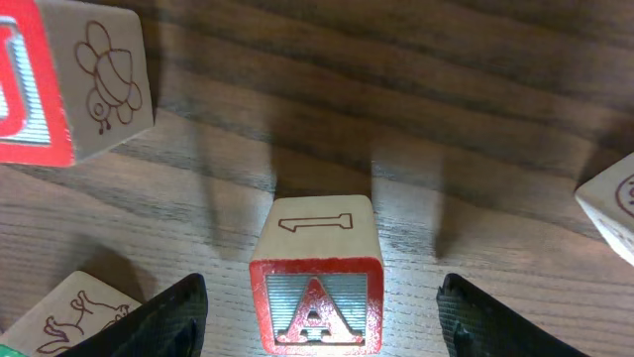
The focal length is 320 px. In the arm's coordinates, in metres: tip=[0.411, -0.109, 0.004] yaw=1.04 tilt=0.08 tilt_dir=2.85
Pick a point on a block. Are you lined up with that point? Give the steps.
Block: at (315, 267)
Going straight down, the gripper lands at: (316, 293)
Offset right in the picture ≈ 0.001 m
Offset up in the picture ≈ 0.024 m
Picture right, in the arm's axes = (cos(yaw), sin(yaw)) = (cos(1.04), sin(1.04)) = (0.506, 0.862)
Picture up, in the arm's axes = (-sin(yaw), cos(yaw)) = (-0.862, 0.506)
Move = offset right × picture right + offset up × picture up = 0.001 × (0.506, 0.862) + 0.024 × (-0.862, 0.506) = (-0.020, 0.013) m
Goal = tip + move = (0.411, -0.109) + (-0.020, 0.013) = (0.391, -0.096) m
Length of the move = √((-0.020)² + 0.013²) = 0.024 m
Lined up (within 0.02 m)? 0.024 ≥ 0.02, so no
